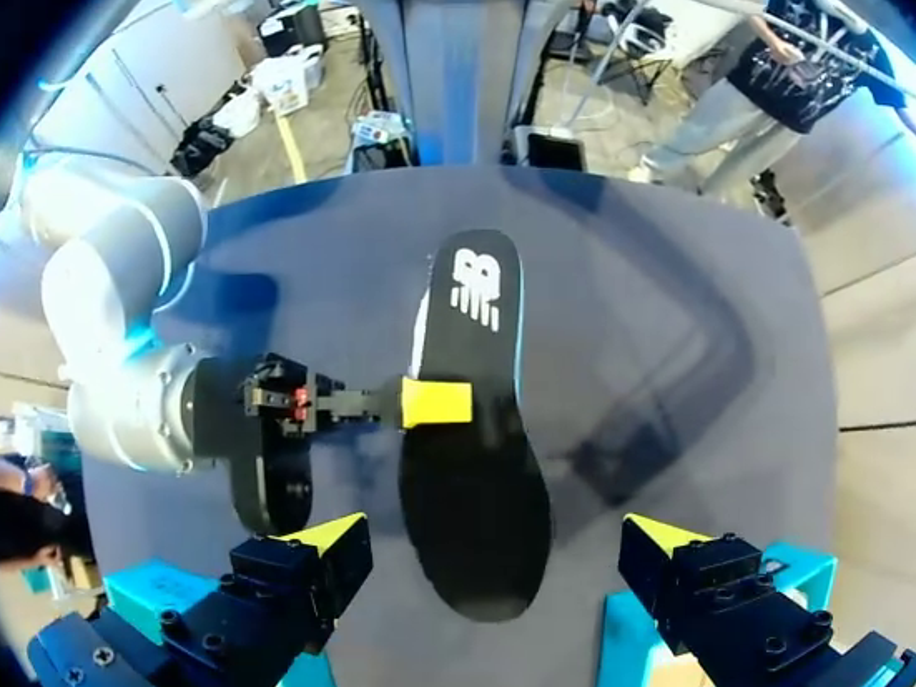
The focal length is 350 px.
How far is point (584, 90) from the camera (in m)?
1.488
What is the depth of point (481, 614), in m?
0.193
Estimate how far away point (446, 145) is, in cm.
71.9
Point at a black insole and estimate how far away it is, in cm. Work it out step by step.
Pixel: (472, 486)
Edges: (405, 435), (521, 422)
Size in the image = √((521 − 405)² + (435 − 422)²) = 117 px
Real size ≈ 6.7 cm
Distance = focal length × real size ÷ size in the image = 350 × 6.7 ÷ 117 = 20.0 cm
